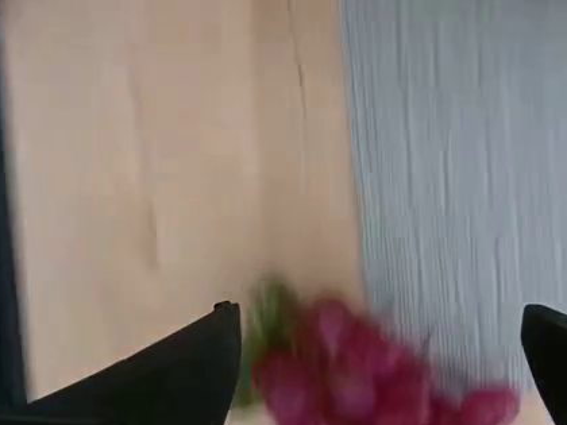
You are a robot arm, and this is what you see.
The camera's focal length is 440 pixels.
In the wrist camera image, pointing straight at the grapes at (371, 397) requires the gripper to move down.
